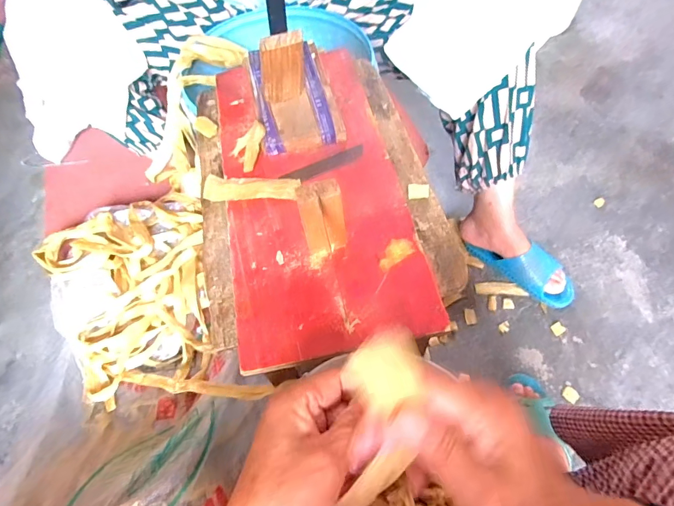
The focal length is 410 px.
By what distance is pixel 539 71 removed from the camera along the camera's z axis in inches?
45.85

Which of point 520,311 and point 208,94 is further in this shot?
point 520,311

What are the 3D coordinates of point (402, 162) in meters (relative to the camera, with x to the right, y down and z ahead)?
(0.069, -0.096, 0.432)

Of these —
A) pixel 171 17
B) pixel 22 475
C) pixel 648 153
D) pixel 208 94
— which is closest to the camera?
pixel 208 94

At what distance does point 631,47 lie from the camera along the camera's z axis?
1.17m

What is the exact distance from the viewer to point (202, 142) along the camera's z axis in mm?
469

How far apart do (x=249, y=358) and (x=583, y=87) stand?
47.31 inches

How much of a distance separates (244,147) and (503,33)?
18.62 inches

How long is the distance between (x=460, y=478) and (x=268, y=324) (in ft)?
0.62

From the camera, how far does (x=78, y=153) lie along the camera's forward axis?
1130 millimetres

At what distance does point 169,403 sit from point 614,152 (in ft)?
3.65

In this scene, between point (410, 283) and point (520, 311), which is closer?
point (410, 283)

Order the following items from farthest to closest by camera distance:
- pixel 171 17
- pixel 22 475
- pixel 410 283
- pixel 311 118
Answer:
pixel 171 17 > pixel 22 475 > pixel 311 118 > pixel 410 283

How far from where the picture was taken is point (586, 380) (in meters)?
0.72

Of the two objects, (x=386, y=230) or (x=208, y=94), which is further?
(x=208, y=94)

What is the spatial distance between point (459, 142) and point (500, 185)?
4.32 inches

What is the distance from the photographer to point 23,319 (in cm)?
87.6

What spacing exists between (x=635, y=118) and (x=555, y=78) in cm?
24.0

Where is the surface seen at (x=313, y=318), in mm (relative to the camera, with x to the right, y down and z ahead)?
(-19, 53, 335)

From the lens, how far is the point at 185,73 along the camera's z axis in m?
0.66

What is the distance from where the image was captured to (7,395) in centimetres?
77.3

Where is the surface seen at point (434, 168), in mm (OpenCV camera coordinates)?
(240, -208, 1009)

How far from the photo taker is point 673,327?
0.77 metres
